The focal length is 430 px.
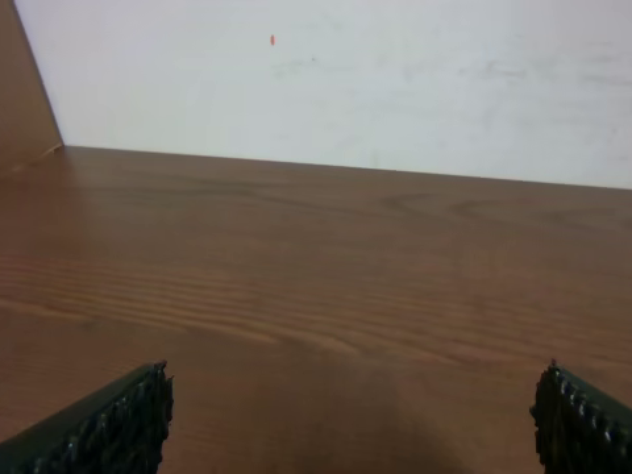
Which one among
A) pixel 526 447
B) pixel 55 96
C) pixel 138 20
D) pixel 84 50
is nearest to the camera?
pixel 526 447

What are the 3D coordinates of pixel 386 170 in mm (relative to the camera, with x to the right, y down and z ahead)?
(102, -95, 606)

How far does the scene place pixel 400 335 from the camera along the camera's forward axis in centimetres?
33.3

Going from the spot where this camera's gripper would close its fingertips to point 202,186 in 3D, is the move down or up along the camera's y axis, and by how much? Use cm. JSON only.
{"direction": "up", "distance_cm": 10.0}

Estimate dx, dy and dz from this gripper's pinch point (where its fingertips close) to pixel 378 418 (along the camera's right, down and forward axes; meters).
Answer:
(0.032, 0.082, 0.176)

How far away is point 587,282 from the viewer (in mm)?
380

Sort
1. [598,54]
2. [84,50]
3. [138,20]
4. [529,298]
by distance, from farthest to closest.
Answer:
[84,50]
[138,20]
[598,54]
[529,298]

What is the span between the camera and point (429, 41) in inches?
20.34

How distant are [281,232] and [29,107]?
0.450 metres

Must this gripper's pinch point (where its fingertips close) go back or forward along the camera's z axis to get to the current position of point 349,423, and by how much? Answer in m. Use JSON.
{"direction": "forward", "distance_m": 0.174}

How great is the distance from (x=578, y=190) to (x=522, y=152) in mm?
93

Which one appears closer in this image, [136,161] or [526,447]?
[526,447]

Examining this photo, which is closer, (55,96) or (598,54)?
(598,54)

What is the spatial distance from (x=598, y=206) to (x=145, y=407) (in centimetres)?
57.8

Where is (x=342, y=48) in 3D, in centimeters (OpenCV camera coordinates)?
(3.5, -24.1, 54.3)

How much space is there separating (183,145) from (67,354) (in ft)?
1.324

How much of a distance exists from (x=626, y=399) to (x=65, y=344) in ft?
1.330

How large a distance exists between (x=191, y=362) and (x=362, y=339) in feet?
0.415

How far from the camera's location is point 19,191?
56.8 cm

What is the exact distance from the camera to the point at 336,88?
1.874 feet

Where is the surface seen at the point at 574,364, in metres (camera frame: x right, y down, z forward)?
(0.192, 0.095, 0.299)

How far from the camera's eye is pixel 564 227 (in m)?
0.465

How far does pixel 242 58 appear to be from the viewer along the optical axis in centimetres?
57.9

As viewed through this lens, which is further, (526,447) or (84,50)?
(84,50)

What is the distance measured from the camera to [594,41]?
18.69 inches

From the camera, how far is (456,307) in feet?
1.174

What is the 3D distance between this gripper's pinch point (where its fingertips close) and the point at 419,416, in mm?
202
